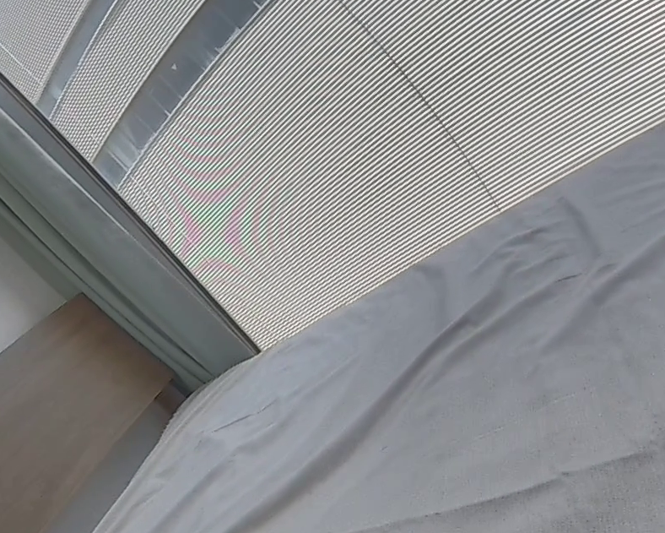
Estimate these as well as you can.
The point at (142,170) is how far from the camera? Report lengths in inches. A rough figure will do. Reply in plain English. The distance between the lens and the point at (142,170) is 46 inches.
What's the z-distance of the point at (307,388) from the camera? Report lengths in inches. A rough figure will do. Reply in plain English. From the viewpoint of this photo, the point at (307,388) is 28 inches away.
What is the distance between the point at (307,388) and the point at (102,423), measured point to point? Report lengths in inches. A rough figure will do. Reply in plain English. From the point at (307,388) to the point at (102,423) it is 26 inches.
